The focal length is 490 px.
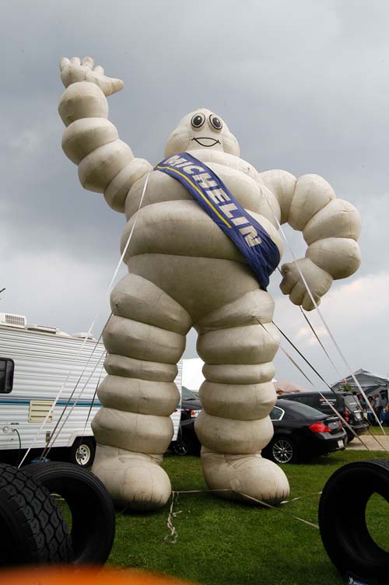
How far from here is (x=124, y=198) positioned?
551 centimetres

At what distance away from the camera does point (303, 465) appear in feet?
27.9

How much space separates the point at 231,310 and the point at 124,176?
6.33ft

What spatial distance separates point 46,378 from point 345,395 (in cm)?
700

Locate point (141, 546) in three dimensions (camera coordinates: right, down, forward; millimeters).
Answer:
(-374, 1811, 3475)

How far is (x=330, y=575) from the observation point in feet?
10.1

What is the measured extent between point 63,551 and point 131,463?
2338 millimetres

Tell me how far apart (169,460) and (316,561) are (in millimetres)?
6166

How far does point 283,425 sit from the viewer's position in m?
9.05

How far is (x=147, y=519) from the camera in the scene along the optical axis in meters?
4.18

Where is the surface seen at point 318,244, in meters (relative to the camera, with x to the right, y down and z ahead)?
(1.39, -0.54, 5.46)

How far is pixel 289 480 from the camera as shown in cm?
659

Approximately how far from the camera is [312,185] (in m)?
5.61

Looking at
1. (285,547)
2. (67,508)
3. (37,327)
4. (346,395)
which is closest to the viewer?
(285,547)

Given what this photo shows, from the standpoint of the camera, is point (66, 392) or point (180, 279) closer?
point (180, 279)

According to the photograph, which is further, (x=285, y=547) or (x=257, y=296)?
(x=257, y=296)

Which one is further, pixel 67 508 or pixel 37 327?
pixel 37 327

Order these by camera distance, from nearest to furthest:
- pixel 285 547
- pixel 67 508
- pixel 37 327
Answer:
1. pixel 285 547
2. pixel 67 508
3. pixel 37 327

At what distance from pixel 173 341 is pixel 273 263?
4.41 ft

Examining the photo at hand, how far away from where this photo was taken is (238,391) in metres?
4.79

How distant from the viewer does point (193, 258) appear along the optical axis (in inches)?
186

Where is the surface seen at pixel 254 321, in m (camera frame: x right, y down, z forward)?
(0.60, 0.29, 4.88)

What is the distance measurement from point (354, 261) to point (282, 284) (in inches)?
32.5
